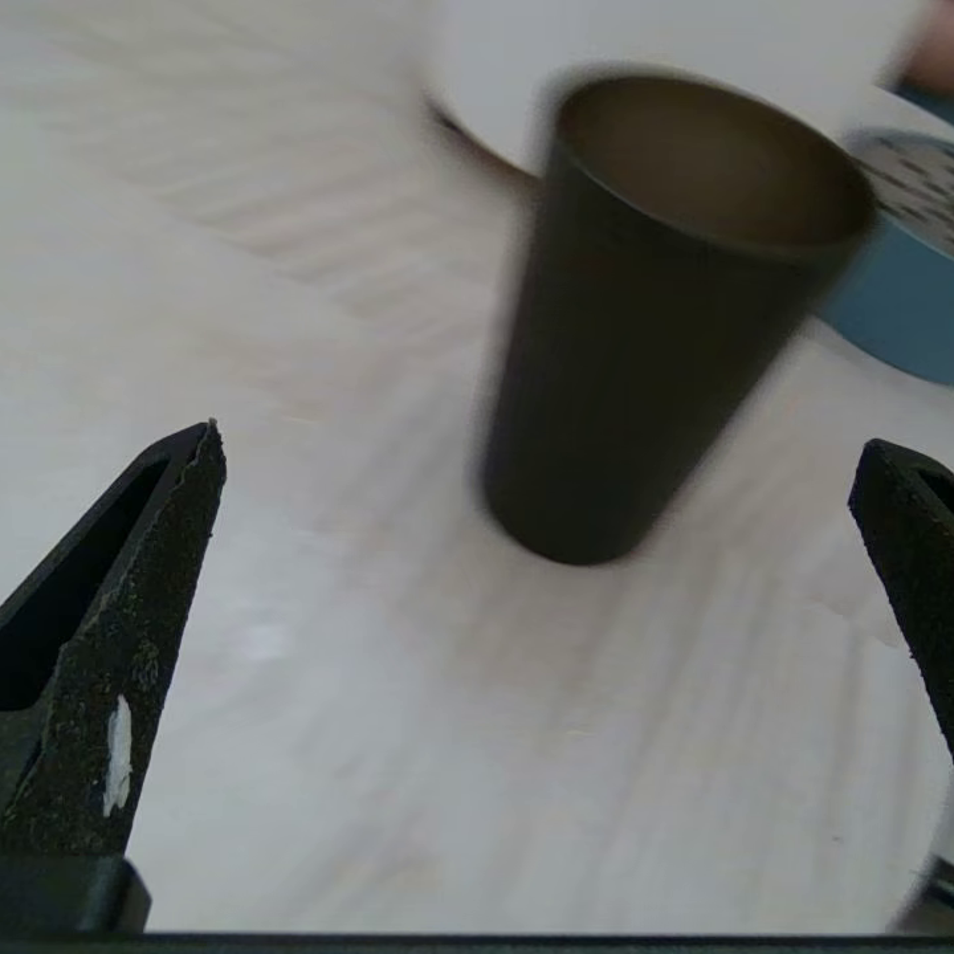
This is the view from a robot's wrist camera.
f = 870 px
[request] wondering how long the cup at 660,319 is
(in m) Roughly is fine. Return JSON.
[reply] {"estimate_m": 0.13}
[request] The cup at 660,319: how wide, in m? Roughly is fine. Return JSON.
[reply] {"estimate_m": 0.07}
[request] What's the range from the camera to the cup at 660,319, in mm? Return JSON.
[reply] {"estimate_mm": 190}
